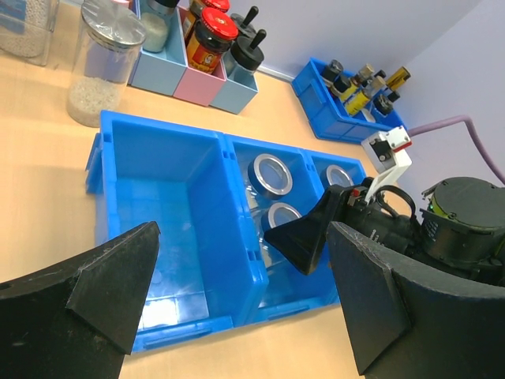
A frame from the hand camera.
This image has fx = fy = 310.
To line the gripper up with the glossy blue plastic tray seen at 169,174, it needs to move 11.5 centimeters to the left.
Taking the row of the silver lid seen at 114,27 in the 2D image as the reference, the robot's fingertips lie below it.
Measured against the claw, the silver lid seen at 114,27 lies left.
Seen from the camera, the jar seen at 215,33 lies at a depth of 48.4 centimeters.
